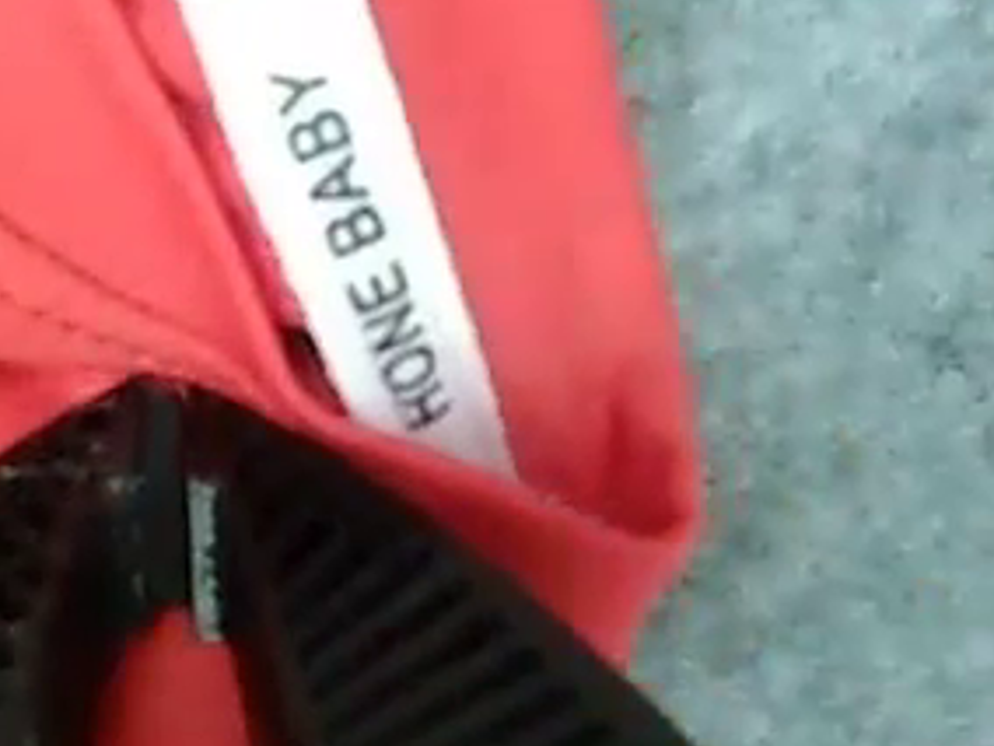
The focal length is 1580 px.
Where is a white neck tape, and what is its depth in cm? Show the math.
Pixel: (295, 61)
Edges: (205, 68), (369, 9)
Apparent span = √((369 - 205)² + (68 - 9)²) = 174 px
True span ≈ 1.2 cm
Distance from the camera = focal length × true span / apparent span = 1580 × 1.2 / 174 = 10.9 cm
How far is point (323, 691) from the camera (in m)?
0.096
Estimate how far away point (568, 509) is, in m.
0.120
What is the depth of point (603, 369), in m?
0.119
